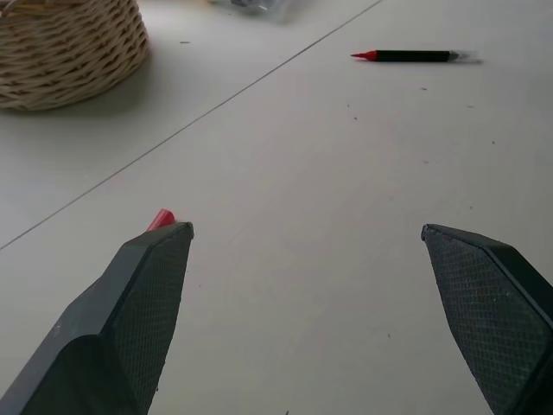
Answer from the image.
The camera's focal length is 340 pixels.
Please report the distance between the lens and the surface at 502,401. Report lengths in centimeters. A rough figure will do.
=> 7 centimeters, roughly.
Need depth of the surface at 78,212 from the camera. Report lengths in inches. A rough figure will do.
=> Somewhere near 11 inches.
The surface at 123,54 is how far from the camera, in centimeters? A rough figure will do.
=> 35 centimeters from the camera.
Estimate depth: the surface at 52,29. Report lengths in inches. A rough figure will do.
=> The depth is 12 inches.
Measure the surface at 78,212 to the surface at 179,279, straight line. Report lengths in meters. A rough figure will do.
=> Just about 0.23 meters.
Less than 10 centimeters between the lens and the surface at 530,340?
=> Yes.
